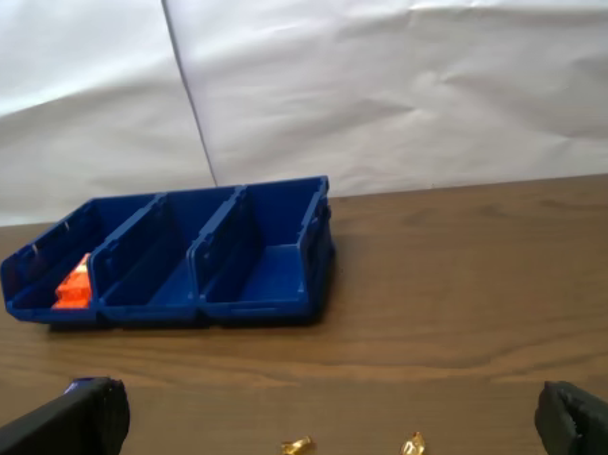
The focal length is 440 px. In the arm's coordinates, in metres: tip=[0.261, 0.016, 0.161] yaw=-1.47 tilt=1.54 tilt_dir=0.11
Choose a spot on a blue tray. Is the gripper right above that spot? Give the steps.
Blue tray: at (197, 313)
Going straight down, the gripper lands: below the picture
Offset right in the picture ≈ -0.152 m
Offset up in the picture ≈ 0.235 m
Picture right, in the arm's axes = (cos(yaw), sin(yaw)) = (cos(-1.47), sin(-1.47)) = (0.101, -0.995)
Picture up, in the arm's axes = (-sin(yaw), cos(yaw)) = (0.995, 0.101)
Move = offset right · picture right + offset up · picture up = -0.152 · (0.101, -0.995) + 0.235 · (0.995, 0.101) = (0.218, 0.175) m
Goal = tip + move = (0.261, 0.016) + (0.218, 0.175) = (0.479, 0.191) m
Length of the move = √(0.218² + 0.175²) = 0.280 m
Lined up (within 0.02 m)? 0.280 ≥ 0.02, so no
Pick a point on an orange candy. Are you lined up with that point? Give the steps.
Orange candy: at (73, 288)
Going straight down, the gripper lands: below the picture
Offset right in the picture ≈ -0.283 m
Offset up in the picture ≈ 0.272 m
Picture right, in the arm's axes = (cos(yaw), sin(yaw)) = (cos(-1.47), sin(-1.47)) = (0.101, -0.995)
Picture up, in the arm's axes = (-sin(yaw), cos(yaw)) = (0.995, 0.101)
Move = offset right · picture right + offset up · picture up = -0.283 · (0.101, -0.995) + 0.272 · (0.995, 0.101) = (0.242, 0.309) m
Goal = tip + move = (0.261, 0.016) + (0.242, 0.309) = (0.503, 0.325) m
Length of the move = √(0.242² + 0.309²) = 0.392 m
Lined up (within 0.02 m)? 0.392 ≥ 0.02, so no
